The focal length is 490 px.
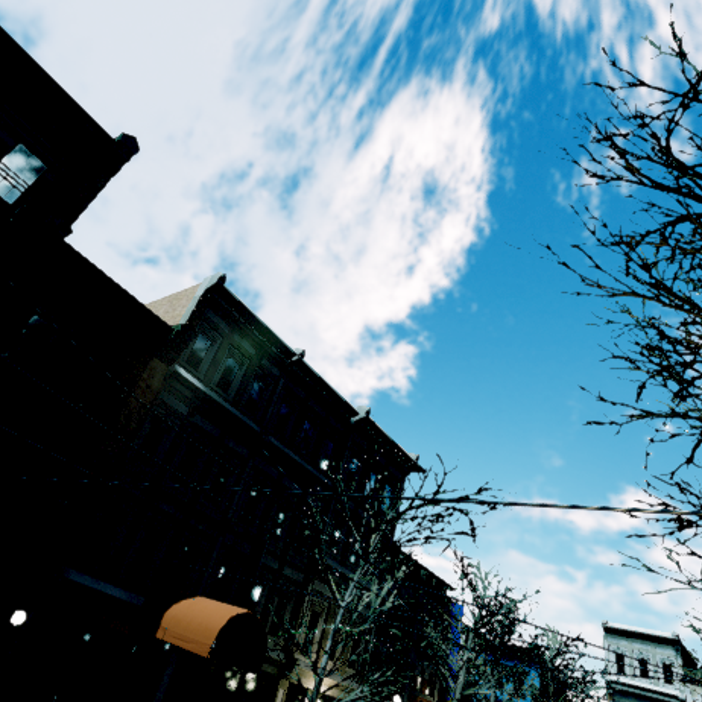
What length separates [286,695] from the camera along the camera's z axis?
18.6 meters

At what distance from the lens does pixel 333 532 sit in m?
22.1

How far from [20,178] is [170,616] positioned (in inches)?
518

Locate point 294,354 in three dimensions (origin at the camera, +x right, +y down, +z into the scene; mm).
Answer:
(-2594, 114, 21001)

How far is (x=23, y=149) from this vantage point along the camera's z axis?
1326 centimetres

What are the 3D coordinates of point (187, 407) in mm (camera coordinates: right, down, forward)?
(-5905, 1993, 17005)

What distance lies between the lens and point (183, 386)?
1681 cm

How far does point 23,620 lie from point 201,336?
9913 mm

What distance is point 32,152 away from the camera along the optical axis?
13435 millimetres

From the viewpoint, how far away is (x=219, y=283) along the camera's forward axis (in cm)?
1806

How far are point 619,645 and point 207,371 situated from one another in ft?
146

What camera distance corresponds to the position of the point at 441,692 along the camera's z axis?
26878 mm

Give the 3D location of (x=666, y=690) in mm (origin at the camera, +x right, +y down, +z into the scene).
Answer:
(23706, 25742, 40660)

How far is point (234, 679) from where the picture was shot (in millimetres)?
17239

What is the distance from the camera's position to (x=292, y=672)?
1834 centimetres
